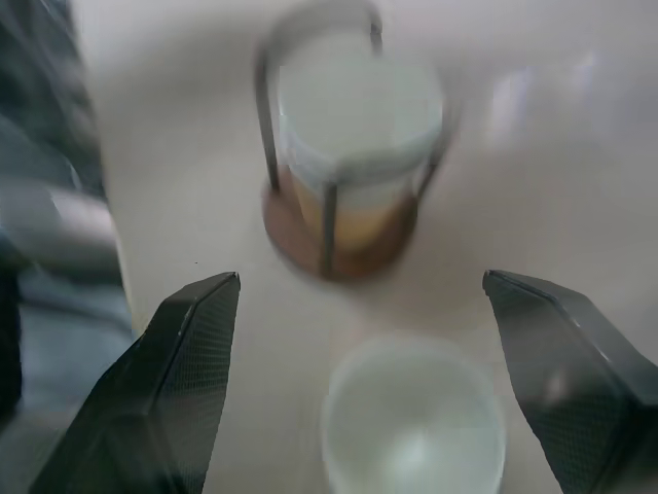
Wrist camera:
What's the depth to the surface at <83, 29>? 13.0 inches
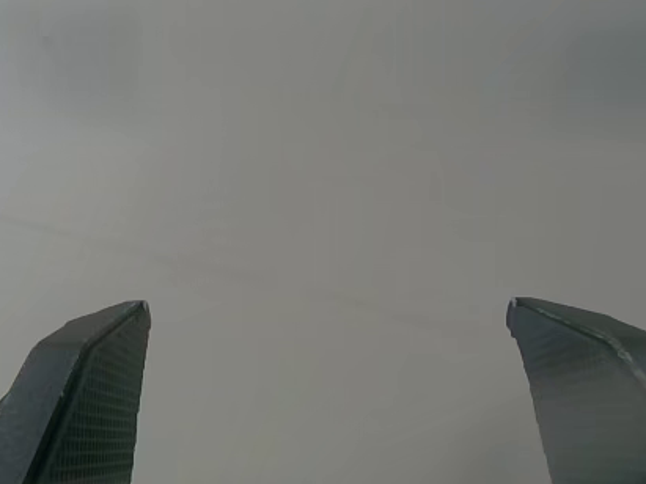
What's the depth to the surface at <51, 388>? 2.6 inches
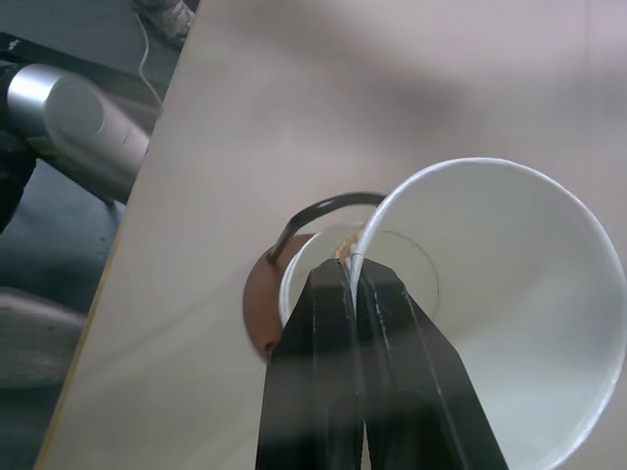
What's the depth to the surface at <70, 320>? 16.5 inches
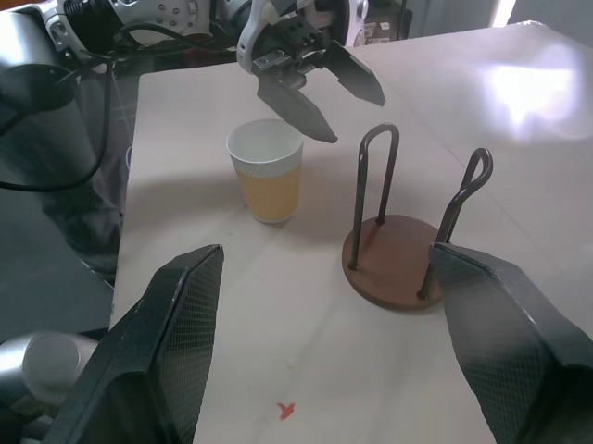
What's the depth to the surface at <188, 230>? 14.7 inches
